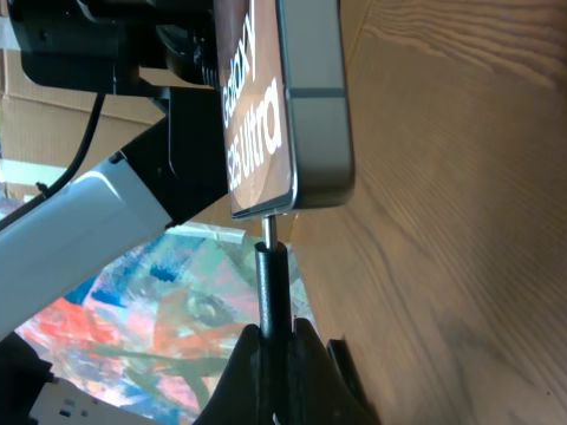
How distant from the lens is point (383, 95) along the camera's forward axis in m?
0.558

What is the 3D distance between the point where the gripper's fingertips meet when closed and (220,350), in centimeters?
102.8

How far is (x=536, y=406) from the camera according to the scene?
26.9 centimetres

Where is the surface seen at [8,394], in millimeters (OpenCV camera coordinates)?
(-198, 131, 265)

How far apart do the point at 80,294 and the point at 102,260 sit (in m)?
0.798

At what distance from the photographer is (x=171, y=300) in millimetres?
949

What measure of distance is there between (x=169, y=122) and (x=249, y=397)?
17.4 cm

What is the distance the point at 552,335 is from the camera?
0.266 meters

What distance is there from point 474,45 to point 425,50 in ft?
0.292

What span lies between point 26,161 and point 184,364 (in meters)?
0.665

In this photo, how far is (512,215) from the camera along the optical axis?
0.313 metres

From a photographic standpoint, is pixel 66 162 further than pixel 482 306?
Yes

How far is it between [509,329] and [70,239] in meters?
0.317

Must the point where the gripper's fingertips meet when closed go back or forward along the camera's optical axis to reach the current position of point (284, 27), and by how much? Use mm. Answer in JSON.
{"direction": "back", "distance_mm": 39}

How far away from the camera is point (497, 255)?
0.320m

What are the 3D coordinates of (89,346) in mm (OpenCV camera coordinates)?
(-517, 357, 992)

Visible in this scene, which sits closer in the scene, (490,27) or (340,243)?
(490,27)

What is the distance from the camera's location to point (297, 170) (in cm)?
5.5

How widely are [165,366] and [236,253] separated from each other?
42.8 cm

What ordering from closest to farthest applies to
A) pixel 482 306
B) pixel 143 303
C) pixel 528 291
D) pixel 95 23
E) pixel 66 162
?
pixel 95 23 → pixel 528 291 → pixel 482 306 → pixel 66 162 → pixel 143 303

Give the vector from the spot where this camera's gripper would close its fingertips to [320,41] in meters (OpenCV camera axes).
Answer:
(0.010, -0.060, -0.038)

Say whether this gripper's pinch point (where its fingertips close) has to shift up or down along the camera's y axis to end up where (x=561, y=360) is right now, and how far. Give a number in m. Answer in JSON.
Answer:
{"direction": "down", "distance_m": 0.063}

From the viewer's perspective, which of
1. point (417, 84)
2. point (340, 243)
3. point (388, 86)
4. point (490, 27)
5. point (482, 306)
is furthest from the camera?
point (340, 243)

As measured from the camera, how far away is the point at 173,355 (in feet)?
3.414

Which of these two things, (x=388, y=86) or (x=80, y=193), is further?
(x=388, y=86)

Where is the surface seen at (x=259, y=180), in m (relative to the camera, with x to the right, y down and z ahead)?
(-0.005, -0.007, 0.077)

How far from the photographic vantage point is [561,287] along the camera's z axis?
10.43 inches
